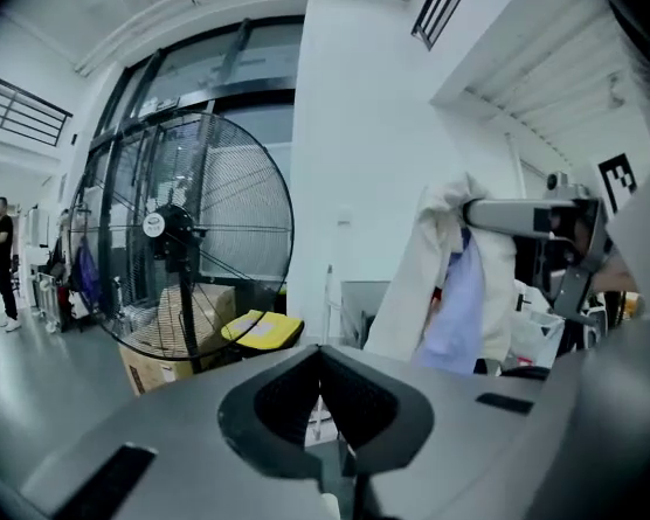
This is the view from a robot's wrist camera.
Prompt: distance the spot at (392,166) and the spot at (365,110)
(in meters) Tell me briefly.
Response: Estimated: 0.511 m.

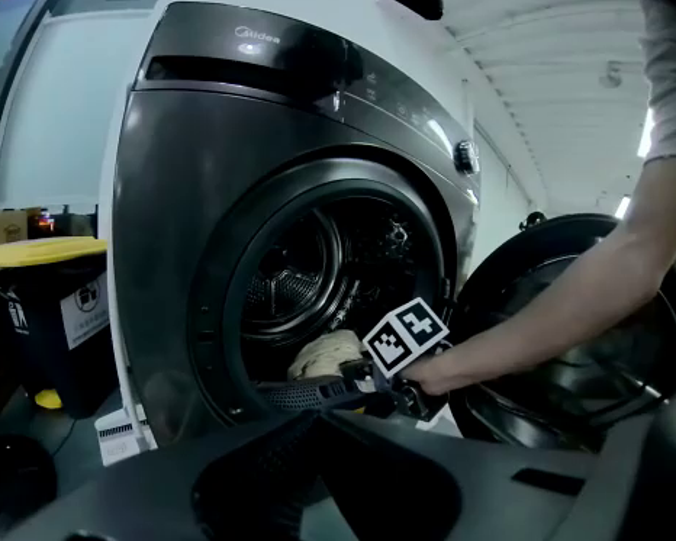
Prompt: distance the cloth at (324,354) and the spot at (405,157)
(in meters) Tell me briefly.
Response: Estimated: 0.355 m.

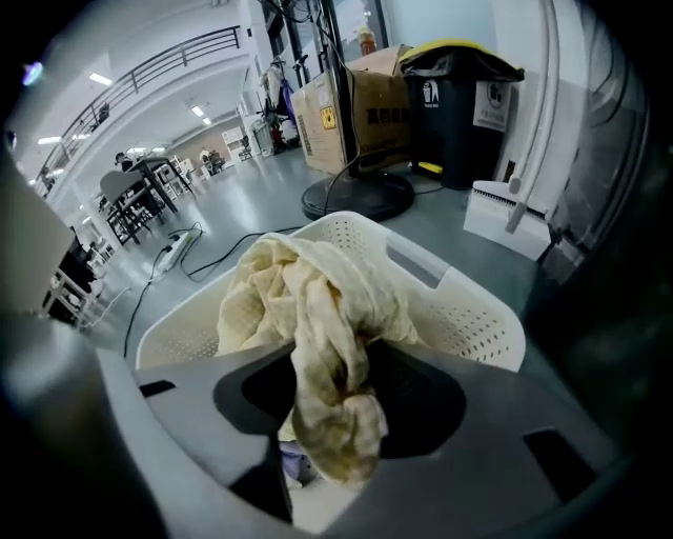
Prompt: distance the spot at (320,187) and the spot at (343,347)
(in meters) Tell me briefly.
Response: Estimated: 0.594 m.

